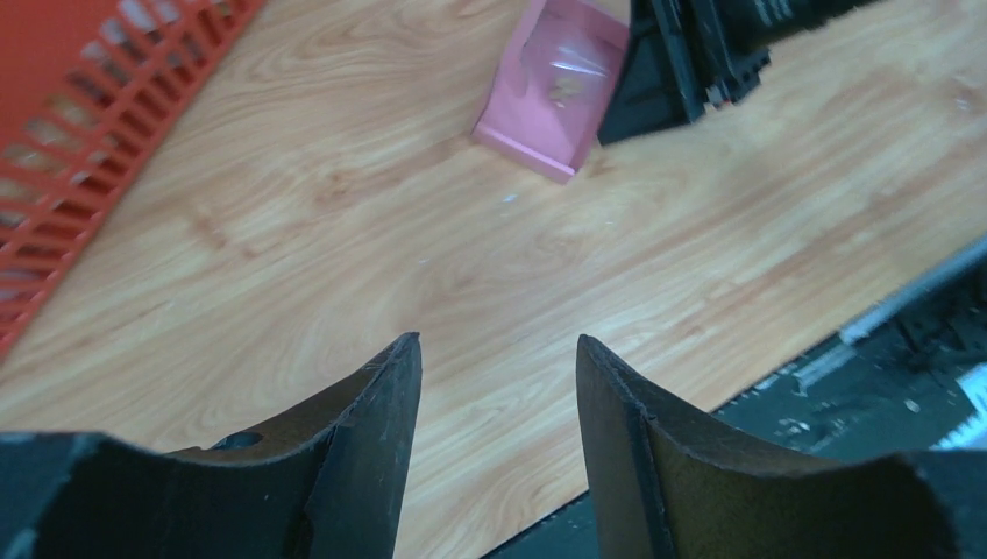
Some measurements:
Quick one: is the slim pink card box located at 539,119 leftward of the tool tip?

Nope.

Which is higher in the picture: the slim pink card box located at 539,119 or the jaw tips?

The slim pink card box located at 539,119 is higher in the picture.

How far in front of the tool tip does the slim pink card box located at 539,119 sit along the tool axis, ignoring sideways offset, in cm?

25.8 centimeters in the pointing direction.

